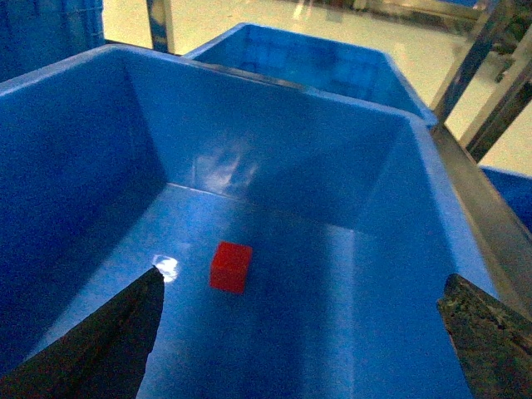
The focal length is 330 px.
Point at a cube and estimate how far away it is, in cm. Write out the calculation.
Location: (230, 266)
Edge pixels: (224, 290), (235, 243)
Size in the image = sqrt((235 - 224)**2 + (290 - 243)**2) = 48 px
Real size ~ 4.9 cm
Distance from the camera = focal length * real size / size in the image = 330 * 4.9 / 48 = 33.7 cm
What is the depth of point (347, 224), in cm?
44.4
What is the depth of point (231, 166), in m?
0.43
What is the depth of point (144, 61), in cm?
36.7
